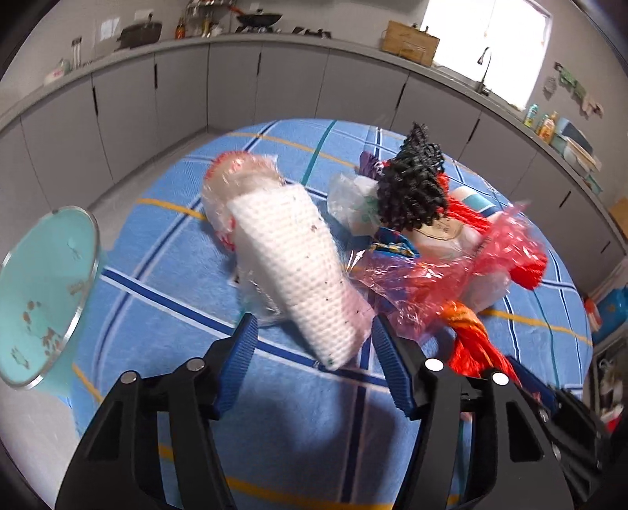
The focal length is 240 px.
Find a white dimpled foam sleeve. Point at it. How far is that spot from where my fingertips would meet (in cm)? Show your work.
Where the fingertips would meet: at (313, 321), depth ≈ 13.1 cm
White dimpled foam sleeve: at (286, 232), depth ≈ 11.5 cm
Forward = object depth − fingertip depth = 11.5 − 13.1 = -1.6 cm
Right of the fingertips ≈ -1.3 cm
Down from the fingertips ≈ -4.7 cm
Straight-line distance = √(forward² + right² + down²) = √((-1.6)² + (-1.3)² + (-4.7)²) = 5.1 cm
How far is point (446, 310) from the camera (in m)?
0.125
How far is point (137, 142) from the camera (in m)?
0.966
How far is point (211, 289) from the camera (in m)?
0.141
